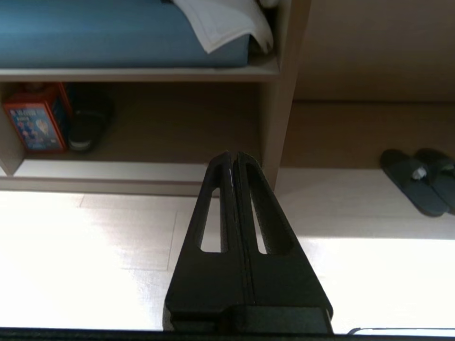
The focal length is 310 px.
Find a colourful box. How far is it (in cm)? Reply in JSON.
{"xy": [34, 109], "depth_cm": 92.3}
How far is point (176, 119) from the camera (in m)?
1.14
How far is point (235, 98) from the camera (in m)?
1.21
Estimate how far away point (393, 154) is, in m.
1.05
